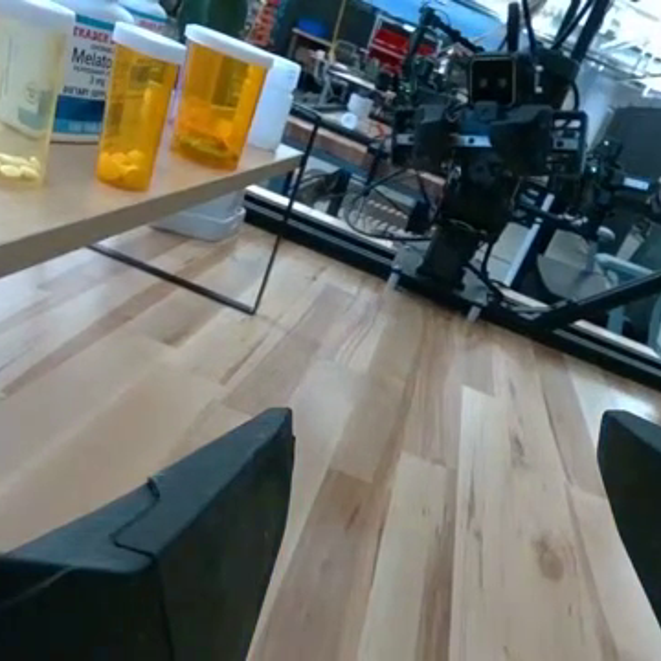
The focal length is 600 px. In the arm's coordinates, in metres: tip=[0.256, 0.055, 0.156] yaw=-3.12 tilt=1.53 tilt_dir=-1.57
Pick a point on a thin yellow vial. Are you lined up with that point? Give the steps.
Thin yellow vial: at (147, 57)
Spot straight below the gripper: below the picture
Gap right in the picture ≈ -0.128 m
Gap up in the picture ≈ 0.157 m
Picture right, in the arm's axes = (cos(yaw), sin(yaw)) = (cos(-3.12), sin(-3.12)) = (-1.000, -0.022)
Picture up, in the arm's axes = (-sin(yaw), cos(yaw)) = (0.022, -1.000)
Move = gap right * picture right + gap up * picture up = -0.128 * (-1.000, -0.022) + 0.157 * (0.022, -1.000) = (0.131, -0.154) m
Target = tip + move = (0.256, 0.055) + (0.131, -0.154) = (0.387, -0.099) m
Distance to move = sqrt(0.131^2 + (-0.154)^2) = 0.202 m
Lined up (within 0.02 m)? 0.202 >= 0.02, so no
